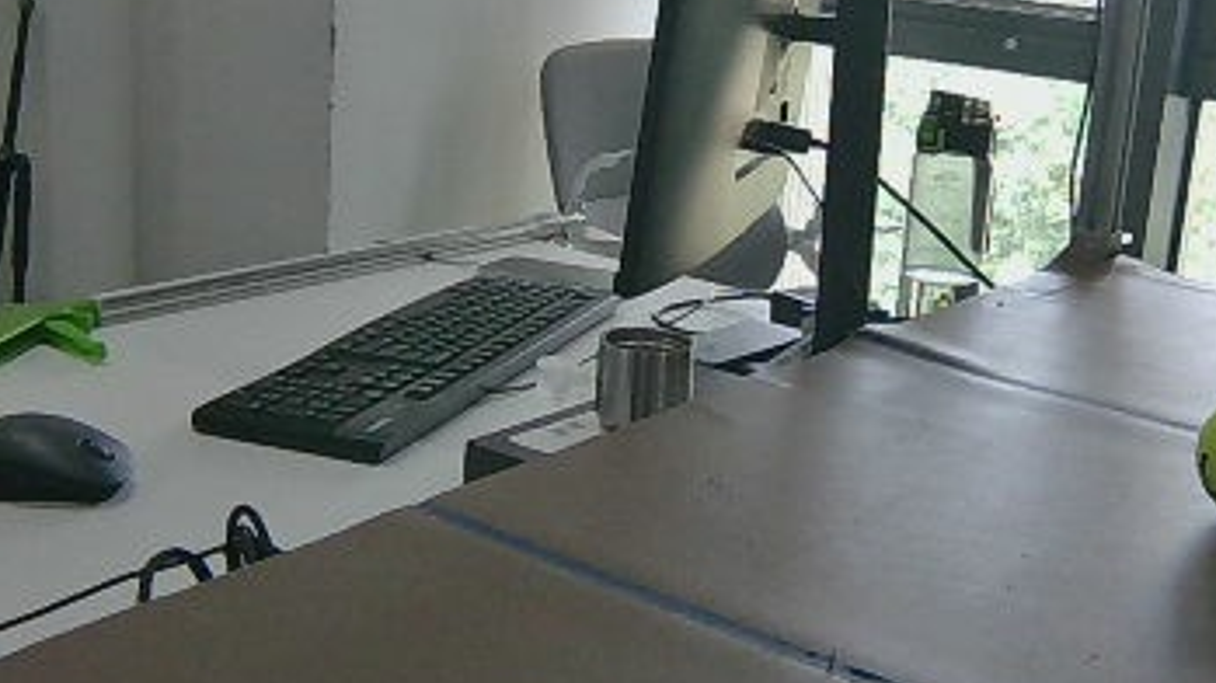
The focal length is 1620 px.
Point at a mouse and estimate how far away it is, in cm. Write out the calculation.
Location: (22, 454)
Endpoints: (36, 412), (36, 503)
Span in the image = 503 - 412 = 91 px
Physical span: about 5.7 cm
Distance = focal length * physical span / span in the image = 1620 * 5.7 / 91 = 101.5 cm
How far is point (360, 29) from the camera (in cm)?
227.2
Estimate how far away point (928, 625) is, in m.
0.666
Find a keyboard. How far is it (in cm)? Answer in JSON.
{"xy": [371, 392], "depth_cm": 114.9}
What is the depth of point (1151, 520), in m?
0.803
